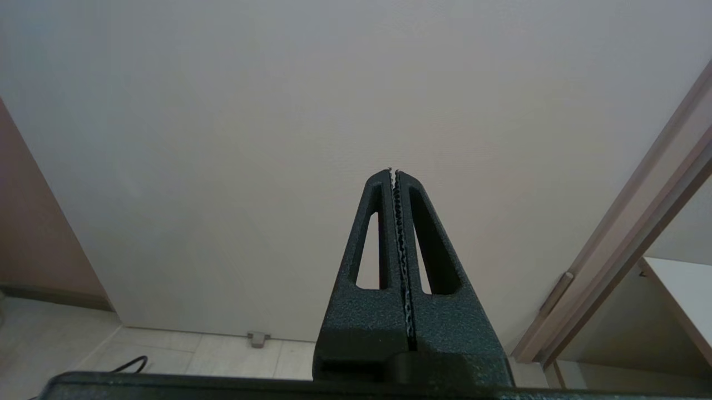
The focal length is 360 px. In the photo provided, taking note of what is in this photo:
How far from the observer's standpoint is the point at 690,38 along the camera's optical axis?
402 mm

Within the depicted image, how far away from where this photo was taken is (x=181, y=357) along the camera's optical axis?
2.619 feet

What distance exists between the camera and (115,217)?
65.3 cm

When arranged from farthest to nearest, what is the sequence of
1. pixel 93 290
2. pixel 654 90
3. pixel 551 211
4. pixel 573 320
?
pixel 93 290
pixel 573 320
pixel 551 211
pixel 654 90

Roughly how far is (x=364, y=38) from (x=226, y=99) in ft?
0.68

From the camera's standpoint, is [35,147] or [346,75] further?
[35,147]

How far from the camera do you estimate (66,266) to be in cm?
81.5

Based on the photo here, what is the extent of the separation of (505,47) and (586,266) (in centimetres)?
41.4

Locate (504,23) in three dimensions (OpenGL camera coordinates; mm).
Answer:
(170, 207, -411)

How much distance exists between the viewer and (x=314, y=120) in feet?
1.66

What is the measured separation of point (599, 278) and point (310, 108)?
57.7 cm

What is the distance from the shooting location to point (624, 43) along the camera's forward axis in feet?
1.35

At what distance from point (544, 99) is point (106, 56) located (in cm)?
58.1

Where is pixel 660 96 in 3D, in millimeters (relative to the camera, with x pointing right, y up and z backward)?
(380, 133, -443)

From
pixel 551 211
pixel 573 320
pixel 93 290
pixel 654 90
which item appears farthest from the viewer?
pixel 93 290

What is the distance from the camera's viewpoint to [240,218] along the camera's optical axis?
24.67 inches

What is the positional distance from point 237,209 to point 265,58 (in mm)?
265

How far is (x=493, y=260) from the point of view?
2.096ft

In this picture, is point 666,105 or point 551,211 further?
point 551,211

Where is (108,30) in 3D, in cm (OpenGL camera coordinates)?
(-31.9, 22.1, -45.5)

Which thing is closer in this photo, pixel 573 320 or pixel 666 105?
pixel 666 105

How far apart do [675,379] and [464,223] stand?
0.65 m

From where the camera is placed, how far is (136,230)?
2.190 ft
